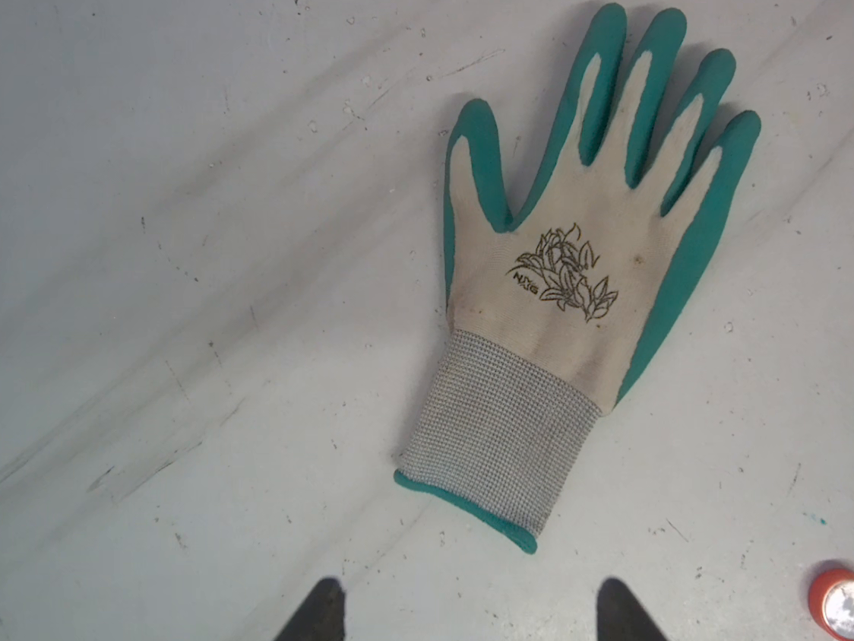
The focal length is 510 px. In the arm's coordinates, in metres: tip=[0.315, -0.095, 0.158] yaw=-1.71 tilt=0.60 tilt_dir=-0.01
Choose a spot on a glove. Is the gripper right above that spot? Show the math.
Glove: at (556, 280)
Spot straight below the gripper: (502, 481)
Gap right in the image ≈ 0.026 m
Gap up in the image ≈ 0.083 m
Image right, in the arm's axes = (cos(yaw), sin(yaw)) = (cos(-1.71), sin(-1.71)) = (-0.139, -0.990)
Image up, in the arm's axes = (-sin(yaw), cos(yaw)) = (0.990, -0.139)
Move = gap right * image right + gap up * image up = 0.026 * (-0.139, -0.990) + 0.083 * (0.990, -0.139) = (0.079, -0.037) m
Target = tip + move = (0.315, -0.095) + (0.079, -0.037) = (0.394, -0.132) m
Distance to move = sqrt(0.079^2 + (-0.037)^2) = 0.087 m
Lined up (within 0.02 m)? 0.087 >= 0.02, so no
